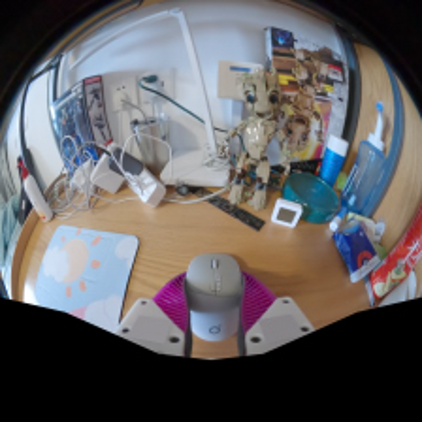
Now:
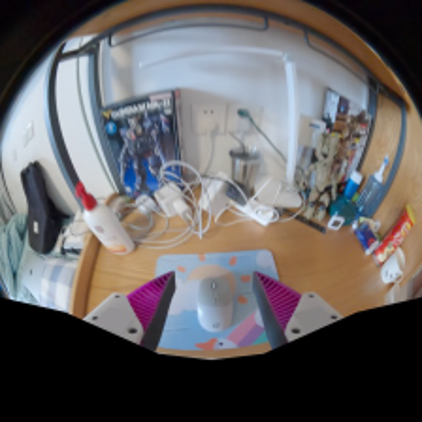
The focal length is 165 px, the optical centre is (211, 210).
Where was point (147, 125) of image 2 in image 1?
[70, 111]
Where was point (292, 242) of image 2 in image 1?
[183, 233]
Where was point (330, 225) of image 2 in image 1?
[276, 217]
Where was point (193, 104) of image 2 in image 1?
[110, 85]
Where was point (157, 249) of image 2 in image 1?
[61, 220]
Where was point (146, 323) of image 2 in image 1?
on the gripper
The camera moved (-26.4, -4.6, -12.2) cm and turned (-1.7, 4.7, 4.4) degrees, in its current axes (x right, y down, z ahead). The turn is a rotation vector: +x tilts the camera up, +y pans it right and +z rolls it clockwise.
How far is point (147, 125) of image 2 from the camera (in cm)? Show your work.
Match in image 1: (70, 111)
Lens distortion: too large to triangulate
Estimated depth ≈ 31.6 cm
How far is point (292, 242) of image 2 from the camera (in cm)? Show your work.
Match in image 1: (183, 233)
Lens distortion: too large to triangulate
Estimated depth ≈ 37.0 cm
